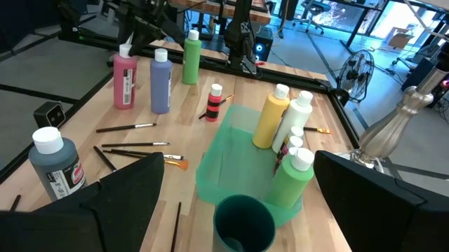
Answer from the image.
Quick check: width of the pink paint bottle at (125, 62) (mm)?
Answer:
~48mm
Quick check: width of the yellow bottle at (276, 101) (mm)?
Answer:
~42mm
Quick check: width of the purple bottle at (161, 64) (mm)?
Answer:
~47mm
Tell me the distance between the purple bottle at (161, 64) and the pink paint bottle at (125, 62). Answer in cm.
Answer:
~8cm
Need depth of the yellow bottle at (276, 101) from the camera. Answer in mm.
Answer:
~474mm
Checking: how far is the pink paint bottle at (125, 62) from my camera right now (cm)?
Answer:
~50cm
